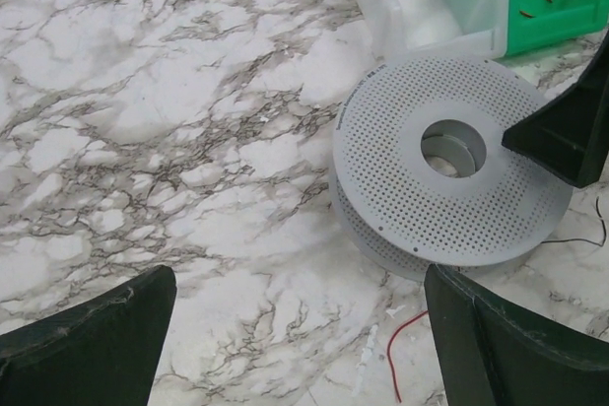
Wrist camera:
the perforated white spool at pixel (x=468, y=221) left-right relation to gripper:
Right.
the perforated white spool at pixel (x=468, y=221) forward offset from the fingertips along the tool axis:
12.6 centimeters.
